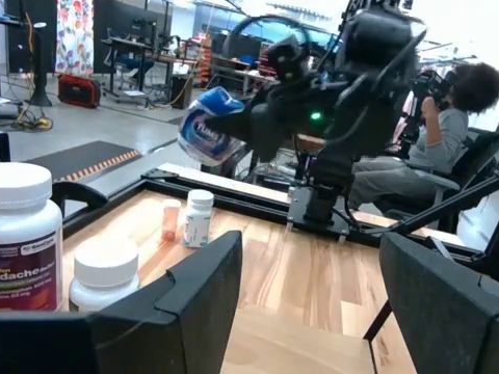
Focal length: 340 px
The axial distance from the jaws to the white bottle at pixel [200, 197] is 39 centimeters.
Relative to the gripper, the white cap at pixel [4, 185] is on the left.
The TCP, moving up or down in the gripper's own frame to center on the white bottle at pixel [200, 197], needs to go 13 centimeters down.
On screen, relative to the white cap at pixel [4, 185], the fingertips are lower.
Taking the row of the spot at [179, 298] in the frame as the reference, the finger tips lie above it.
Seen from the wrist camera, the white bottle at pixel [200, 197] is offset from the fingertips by 15 centimeters left.
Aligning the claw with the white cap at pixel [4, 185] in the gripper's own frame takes 21 centimeters left and 2 centimeters down.
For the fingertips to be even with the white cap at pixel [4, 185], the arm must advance 13 centimeters.
